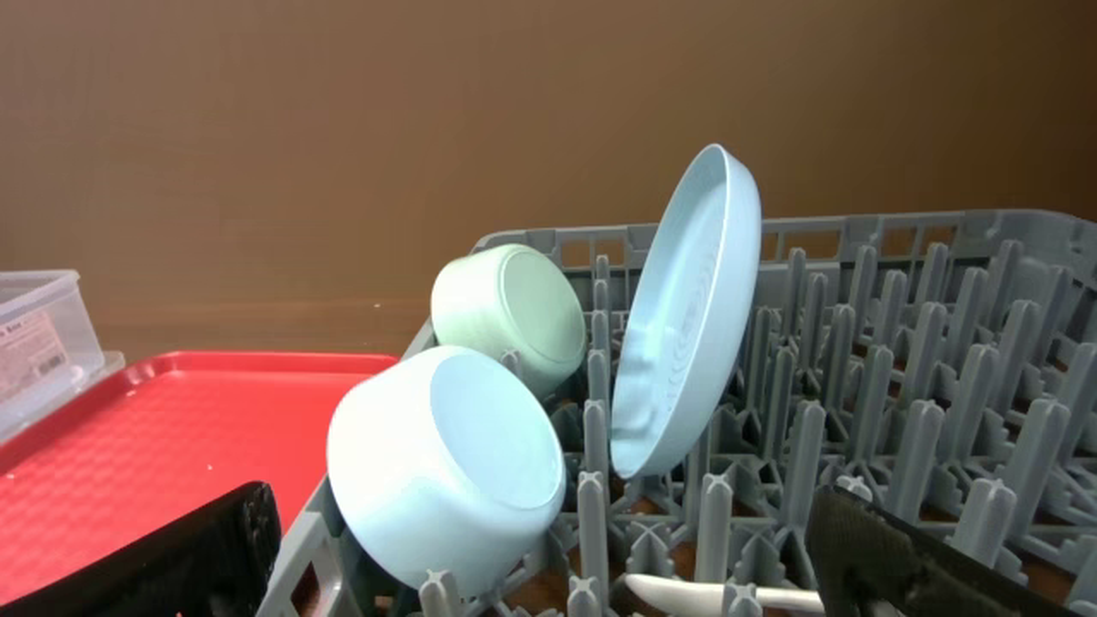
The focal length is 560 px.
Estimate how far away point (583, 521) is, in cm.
24.8
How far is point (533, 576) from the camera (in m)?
0.293
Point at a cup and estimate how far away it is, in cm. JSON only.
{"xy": [443, 446], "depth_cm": 22.5}
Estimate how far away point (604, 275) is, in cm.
49.7
